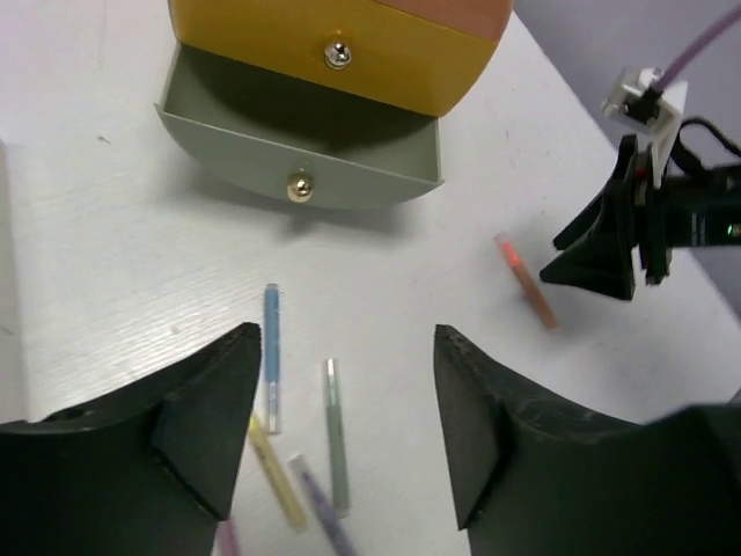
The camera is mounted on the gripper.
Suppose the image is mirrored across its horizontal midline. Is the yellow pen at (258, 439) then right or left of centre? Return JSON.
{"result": "left"}
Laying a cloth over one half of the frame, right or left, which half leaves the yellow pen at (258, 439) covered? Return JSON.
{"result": "left"}
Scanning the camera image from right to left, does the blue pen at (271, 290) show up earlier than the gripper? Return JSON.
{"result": "no"}
